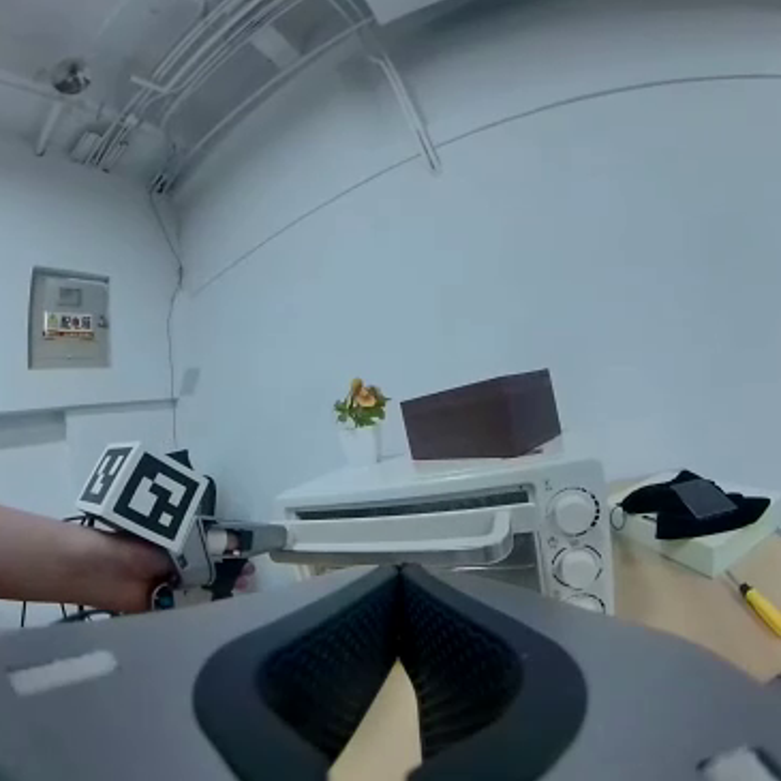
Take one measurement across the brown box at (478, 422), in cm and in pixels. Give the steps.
Physical size ~ 22.0 cm
Opposite edges: (409, 438), (555, 406)
Size in pixels = sqrt((555 - 409)**2 + (438 - 406)**2) = 149 px
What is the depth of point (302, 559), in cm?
32.7
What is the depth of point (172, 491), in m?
0.215
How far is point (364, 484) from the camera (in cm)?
41.5
